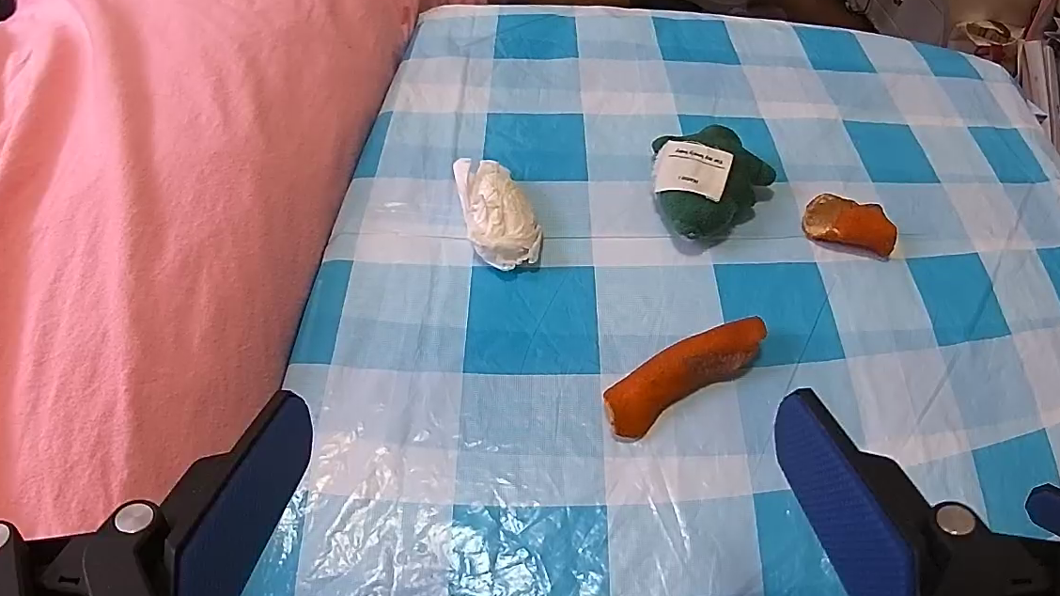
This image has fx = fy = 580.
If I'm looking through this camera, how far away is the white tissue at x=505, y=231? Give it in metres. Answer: 0.265 metres
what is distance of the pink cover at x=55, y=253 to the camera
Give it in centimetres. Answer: 20.8 centimetres
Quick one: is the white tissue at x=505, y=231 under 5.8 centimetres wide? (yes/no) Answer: Yes
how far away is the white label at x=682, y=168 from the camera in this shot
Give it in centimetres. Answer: 27.5 centimetres
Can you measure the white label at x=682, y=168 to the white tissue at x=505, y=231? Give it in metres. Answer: 0.091 metres
